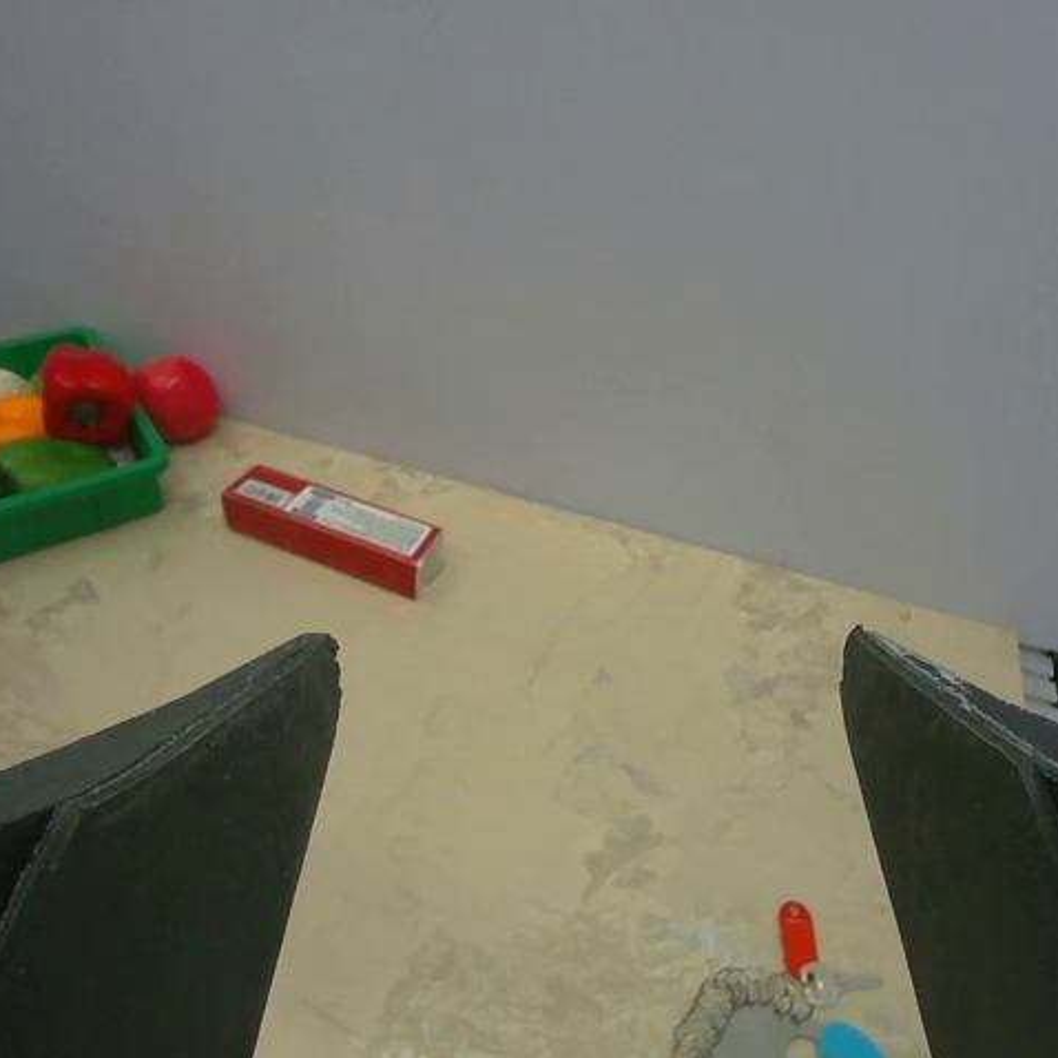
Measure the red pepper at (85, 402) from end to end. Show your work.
Physical size ≈ 7.4 cm
Endpoints: (79, 438), (94, 351)
Size in pixels = √((94 − 79)² + (438 − 351)²) = 88 px
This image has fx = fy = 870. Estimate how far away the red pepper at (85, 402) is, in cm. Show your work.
Depth = focal length × physical size / size in pixels = 870 × 7.4 / 88 = 73.2 cm
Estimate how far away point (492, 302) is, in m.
0.707
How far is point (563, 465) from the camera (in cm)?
79.6
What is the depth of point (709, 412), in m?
0.718
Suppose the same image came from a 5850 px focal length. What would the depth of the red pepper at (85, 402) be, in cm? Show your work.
Depth = focal length × physical size / size in pixels = 5850 × 7.4 / 88 = 491.9 cm
